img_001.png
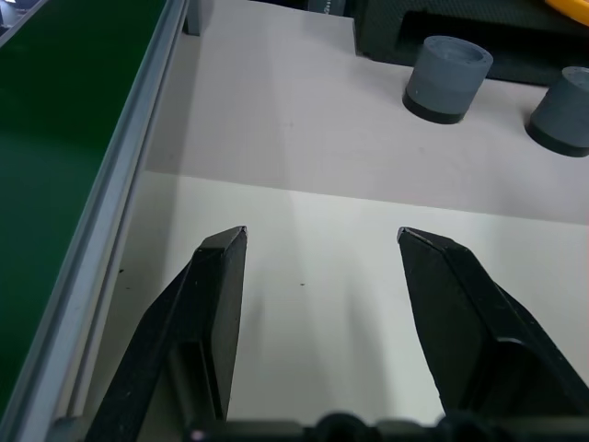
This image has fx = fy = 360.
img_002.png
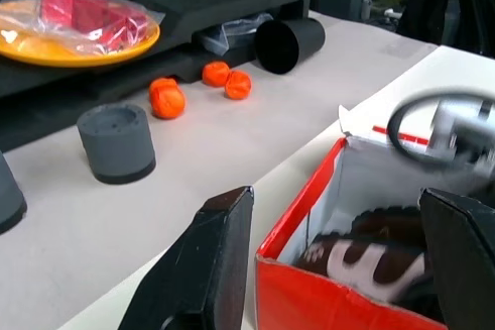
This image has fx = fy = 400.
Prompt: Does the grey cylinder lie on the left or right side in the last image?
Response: Left.

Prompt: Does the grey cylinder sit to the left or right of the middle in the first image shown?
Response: Right.

